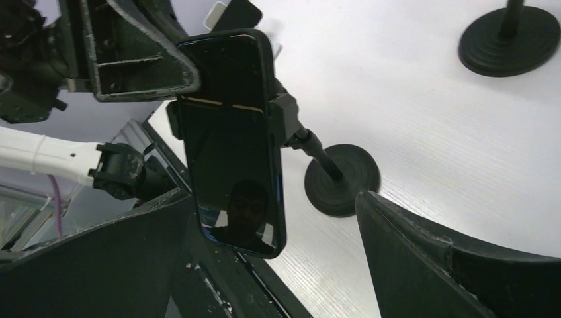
- the phone located at (231,140) distance to camera: 184mm
- farther object (pixel (68,279) | pixel (506,175)): Pixel (506,175)
- pixel (335,187) depth estimate: 415mm
- measured depth of pixel (171,44): 188mm
